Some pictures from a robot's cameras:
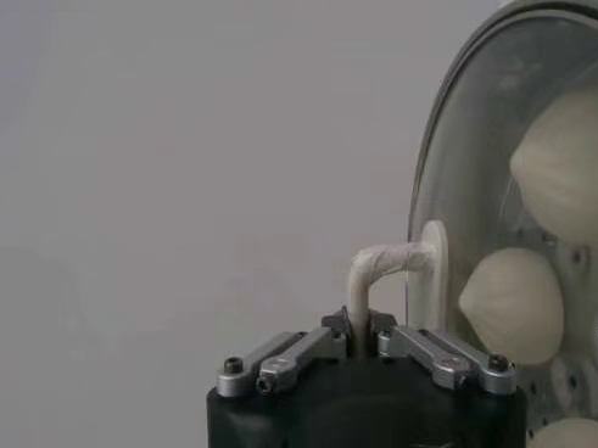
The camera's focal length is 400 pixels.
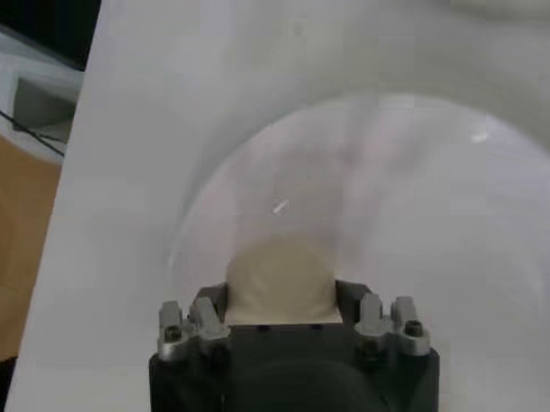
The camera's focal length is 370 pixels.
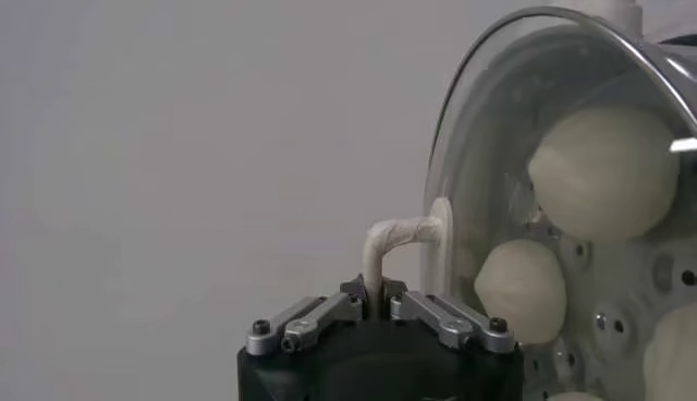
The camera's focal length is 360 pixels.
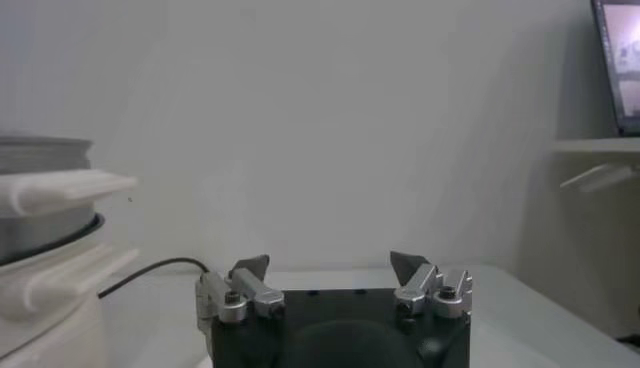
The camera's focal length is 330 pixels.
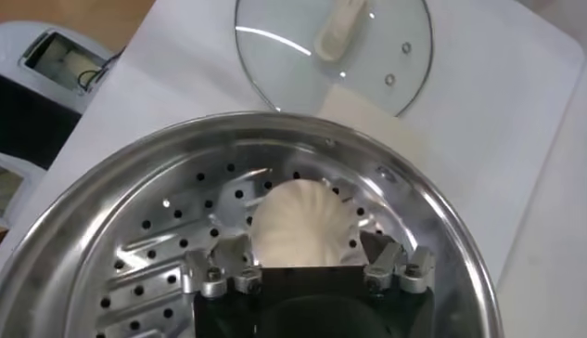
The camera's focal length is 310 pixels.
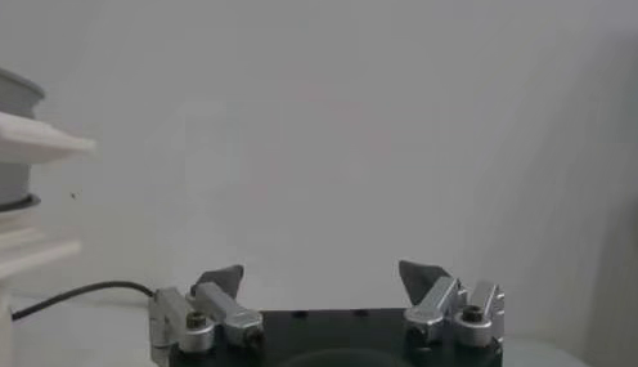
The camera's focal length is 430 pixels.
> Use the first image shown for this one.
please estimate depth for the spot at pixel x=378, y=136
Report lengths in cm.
I'd estimate 45.6 cm.
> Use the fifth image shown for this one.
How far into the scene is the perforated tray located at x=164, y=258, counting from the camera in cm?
23.7 cm.
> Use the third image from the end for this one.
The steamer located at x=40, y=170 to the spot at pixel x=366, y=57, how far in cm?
About 44.7 cm apart.
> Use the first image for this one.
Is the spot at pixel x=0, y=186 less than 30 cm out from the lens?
no
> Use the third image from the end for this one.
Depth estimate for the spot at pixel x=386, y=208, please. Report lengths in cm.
About 56.3 cm.
